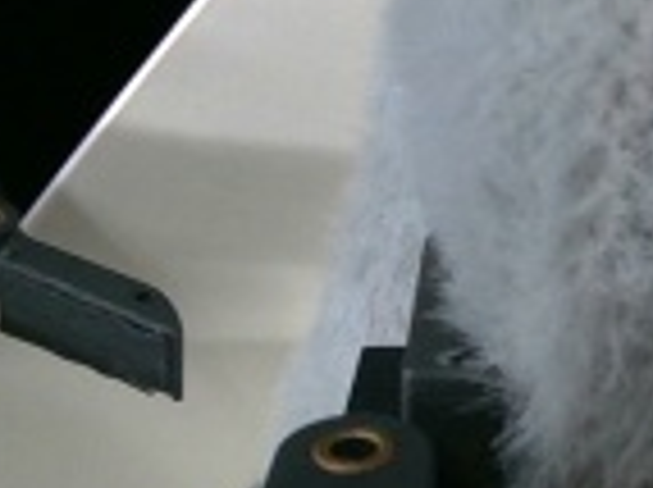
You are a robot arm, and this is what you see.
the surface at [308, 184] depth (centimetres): 25.6
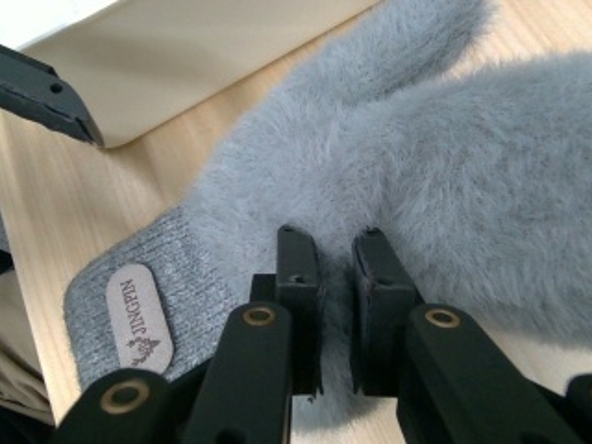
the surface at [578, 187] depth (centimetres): 8.2
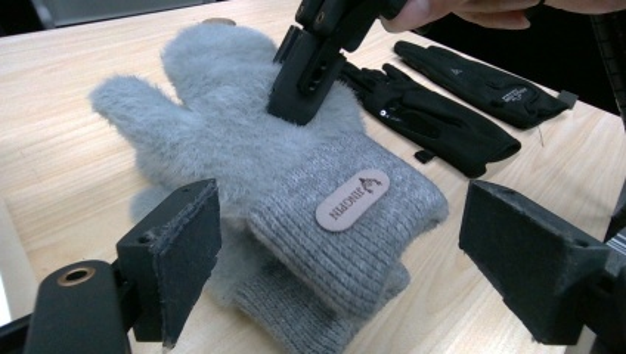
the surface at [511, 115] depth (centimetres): 34.8
